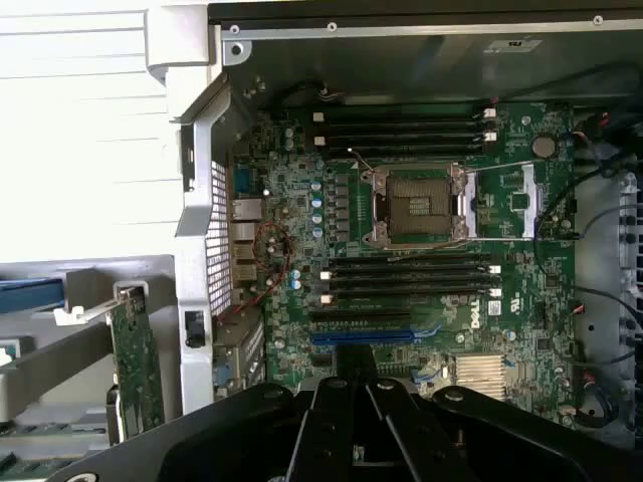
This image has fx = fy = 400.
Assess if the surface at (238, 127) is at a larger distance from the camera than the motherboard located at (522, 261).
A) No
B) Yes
A

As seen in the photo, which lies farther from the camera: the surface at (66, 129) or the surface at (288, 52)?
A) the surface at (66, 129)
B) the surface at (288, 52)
A

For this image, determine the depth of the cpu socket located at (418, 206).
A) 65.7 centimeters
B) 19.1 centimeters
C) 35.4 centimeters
C

